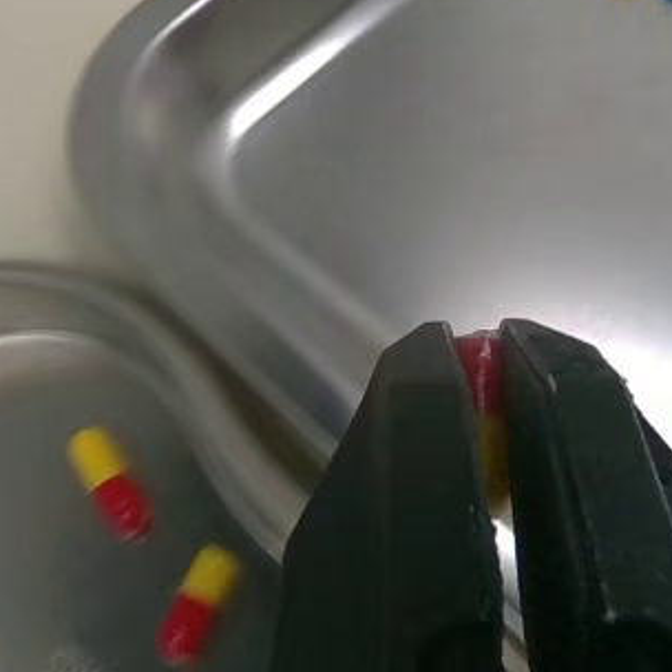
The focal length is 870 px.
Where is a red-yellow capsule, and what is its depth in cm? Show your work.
Location: (100, 465)
Edges: (81, 432), (141, 536)
Span in the image = √((141 − 81)² + (536 − 432)²) = 120 px
Real span ≈ 2.3 cm
Depth = focal length × real span ÷ span in the image = 870 × 2.3 ÷ 120 = 16.7 cm
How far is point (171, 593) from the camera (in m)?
0.16
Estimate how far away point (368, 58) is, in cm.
21.7
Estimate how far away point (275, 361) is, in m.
0.16
